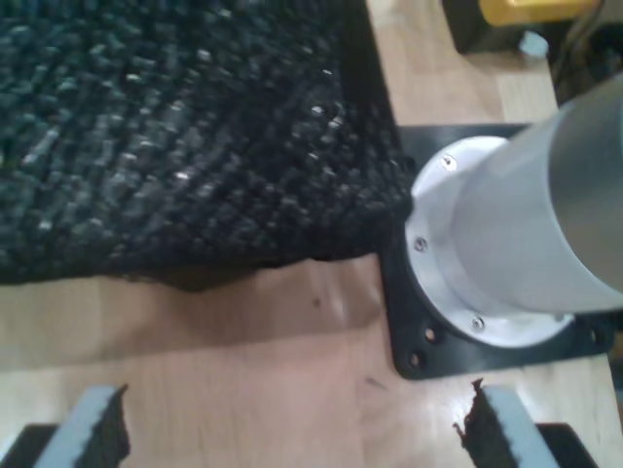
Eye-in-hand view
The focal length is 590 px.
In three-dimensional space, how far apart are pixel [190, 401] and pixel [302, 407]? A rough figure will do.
6 centimetres.

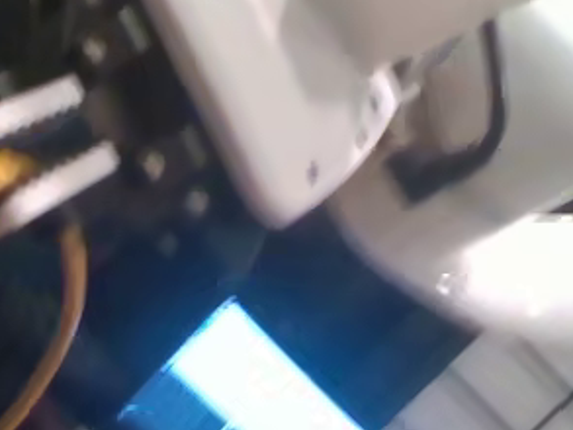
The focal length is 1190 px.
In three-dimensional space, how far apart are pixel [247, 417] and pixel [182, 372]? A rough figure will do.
15 centimetres.

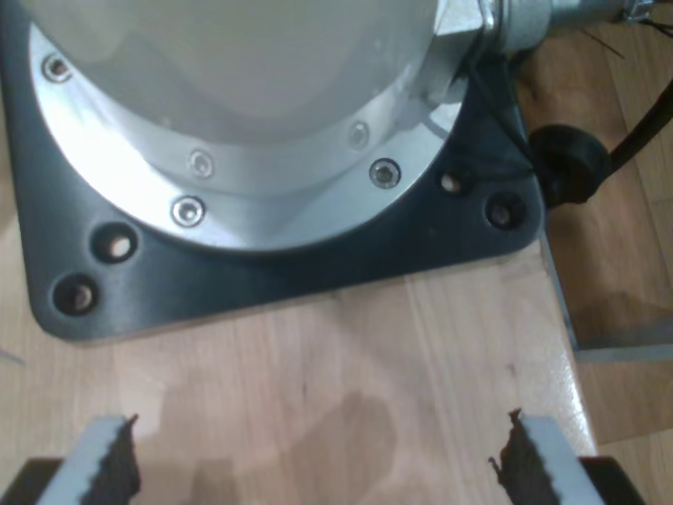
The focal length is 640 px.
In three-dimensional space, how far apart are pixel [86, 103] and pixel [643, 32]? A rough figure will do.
105 centimetres.

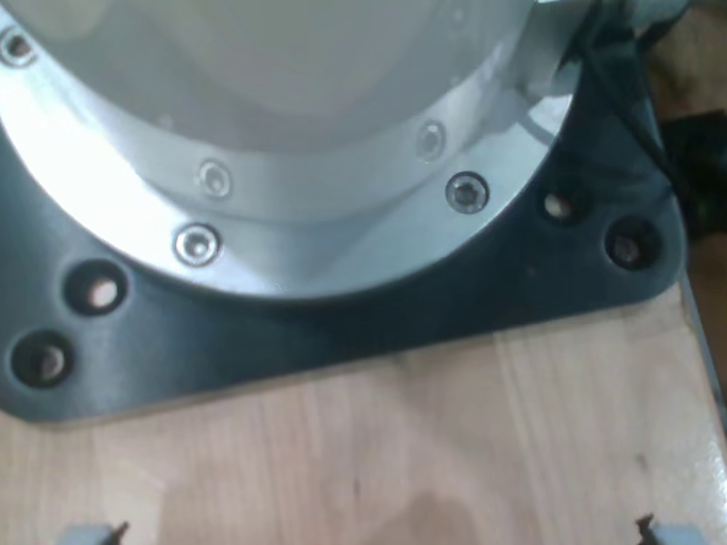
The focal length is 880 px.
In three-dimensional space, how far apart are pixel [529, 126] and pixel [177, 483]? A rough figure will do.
10 centimetres.

